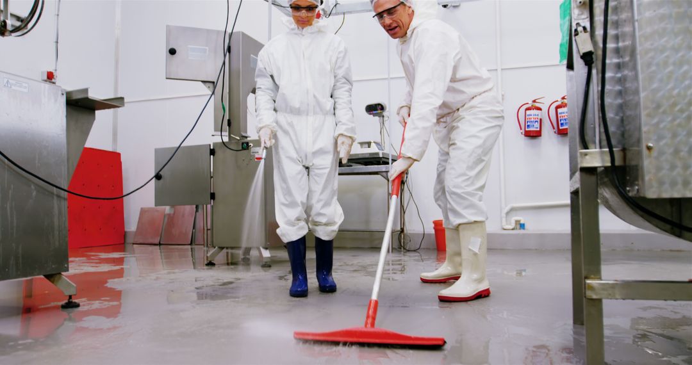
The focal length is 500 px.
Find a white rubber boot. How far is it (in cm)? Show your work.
Position in the image: (469, 266)
Edges: (464, 301), (478, 222)
Size in the image = √((478 - 464)² + (301 - 222)²) = 80 px
Actual size ≈ 45.0 cm
Depth = focal length × actual size / size in the image = 500 × 45.0 / 80 = 281.2 cm
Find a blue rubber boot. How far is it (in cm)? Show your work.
Position in the image: (297, 267)
Edges: (296, 239), (299, 297)
Size in the image = √((299 - 296)² + (297 - 239)²) = 58 px
Actual size ≈ 34.4 cm
Depth = focal length × actual size / size in the image = 500 × 34.4 / 58 = 296.6 cm
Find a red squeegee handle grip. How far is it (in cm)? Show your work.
Position in the image: (398, 177)
Edges: (395, 196), (405, 123)
Size in the image = √((405 - 395)² + (196 - 123)²) = 74 px
Actual size ≈ 36.8 cm
Depth = focal length × actual size / size in the image = 500 × 36.8 / 74 = 248.6 cm
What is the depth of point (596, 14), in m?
1.766
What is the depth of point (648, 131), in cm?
164.8
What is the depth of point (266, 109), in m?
3.015
